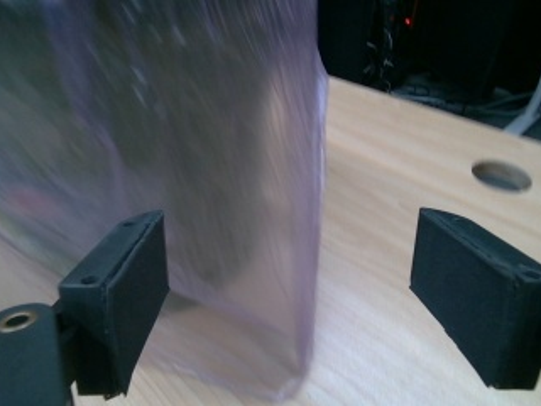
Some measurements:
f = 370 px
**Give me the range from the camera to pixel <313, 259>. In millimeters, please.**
272mm

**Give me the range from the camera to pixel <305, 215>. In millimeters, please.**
300mm

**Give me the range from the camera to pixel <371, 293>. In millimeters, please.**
249mm

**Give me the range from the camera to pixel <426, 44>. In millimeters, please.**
1857mm

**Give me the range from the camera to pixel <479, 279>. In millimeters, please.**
75mm

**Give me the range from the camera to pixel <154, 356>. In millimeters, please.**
215mm

